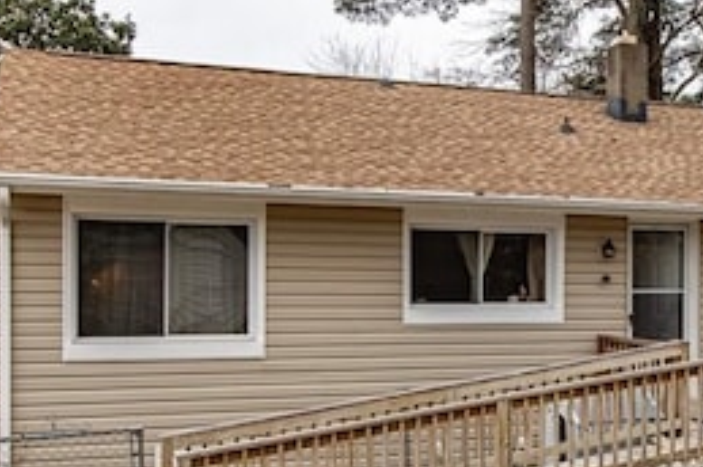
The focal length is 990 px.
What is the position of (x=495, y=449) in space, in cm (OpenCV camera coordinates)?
(104, 157, 705)

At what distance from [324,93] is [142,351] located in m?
4.25

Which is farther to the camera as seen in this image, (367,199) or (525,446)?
(367,199)

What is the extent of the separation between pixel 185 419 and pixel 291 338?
1137 mm

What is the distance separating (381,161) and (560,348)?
2.56 meters

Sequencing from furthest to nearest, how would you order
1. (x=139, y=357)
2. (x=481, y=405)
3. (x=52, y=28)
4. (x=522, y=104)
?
1. (x=52, y=28)
2. (x=522, y=104)
3. (x=139, y=357)
4. (x=481, y=405)

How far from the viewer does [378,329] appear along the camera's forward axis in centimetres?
928

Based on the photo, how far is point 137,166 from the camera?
28.5ft

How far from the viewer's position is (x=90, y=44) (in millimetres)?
17598

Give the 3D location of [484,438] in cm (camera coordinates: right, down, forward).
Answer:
(101, 156, 739)

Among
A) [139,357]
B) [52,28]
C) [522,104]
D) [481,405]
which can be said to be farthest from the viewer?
[52,28]

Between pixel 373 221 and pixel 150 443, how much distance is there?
275 centimetres

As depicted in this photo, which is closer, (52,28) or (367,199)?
(367,199)

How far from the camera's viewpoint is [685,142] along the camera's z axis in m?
11.7

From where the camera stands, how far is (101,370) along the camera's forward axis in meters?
8.61

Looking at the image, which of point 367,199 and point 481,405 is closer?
point 481,405

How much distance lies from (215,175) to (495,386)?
9.74ft

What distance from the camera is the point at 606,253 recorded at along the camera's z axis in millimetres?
9877

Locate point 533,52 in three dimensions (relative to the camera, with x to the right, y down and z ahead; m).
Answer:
(3.77, -3.71, 20.43)

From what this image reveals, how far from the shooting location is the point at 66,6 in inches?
694

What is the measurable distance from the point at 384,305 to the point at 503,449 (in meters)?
2.63

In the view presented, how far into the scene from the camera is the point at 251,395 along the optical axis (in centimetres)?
895

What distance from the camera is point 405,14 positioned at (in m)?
20.8
